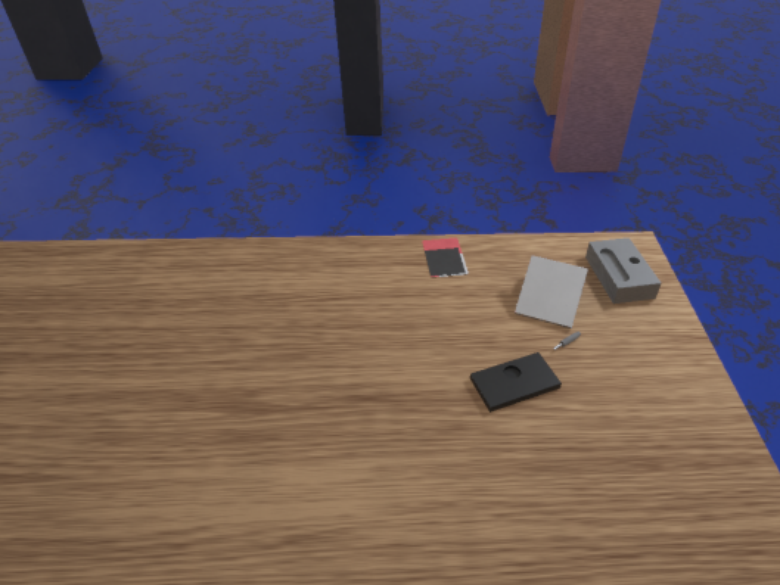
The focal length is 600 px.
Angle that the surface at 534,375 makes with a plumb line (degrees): 90
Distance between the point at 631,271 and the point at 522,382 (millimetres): 243
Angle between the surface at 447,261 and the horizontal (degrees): 0
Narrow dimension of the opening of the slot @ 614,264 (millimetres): 19
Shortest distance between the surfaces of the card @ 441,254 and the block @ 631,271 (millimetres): 178
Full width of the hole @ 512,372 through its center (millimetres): 20
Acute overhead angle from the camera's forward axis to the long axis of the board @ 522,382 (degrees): 72
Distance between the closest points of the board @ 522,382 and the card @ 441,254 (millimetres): 173
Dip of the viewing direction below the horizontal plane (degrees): 42
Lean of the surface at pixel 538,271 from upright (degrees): 57
